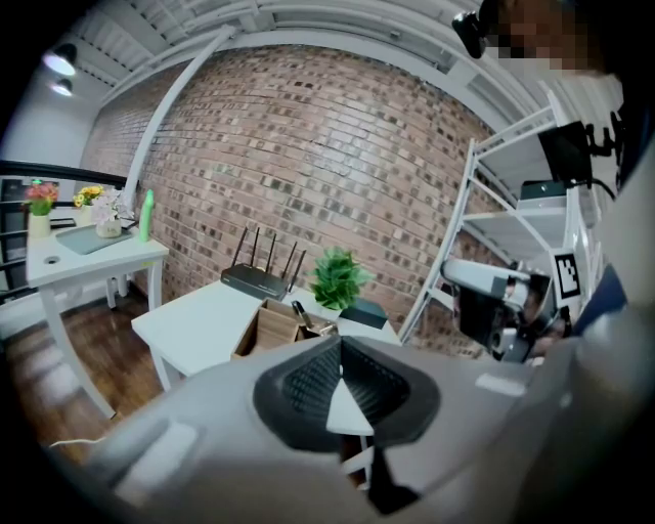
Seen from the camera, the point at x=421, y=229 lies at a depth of 73.5 cm.
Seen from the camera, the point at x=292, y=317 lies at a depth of 37.5 cm.
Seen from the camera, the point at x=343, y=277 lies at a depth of 46.1 cm.
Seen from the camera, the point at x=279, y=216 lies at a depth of 73.1 cm.
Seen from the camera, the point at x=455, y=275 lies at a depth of 14.2 cm.
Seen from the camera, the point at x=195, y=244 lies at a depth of 74.6 cm.
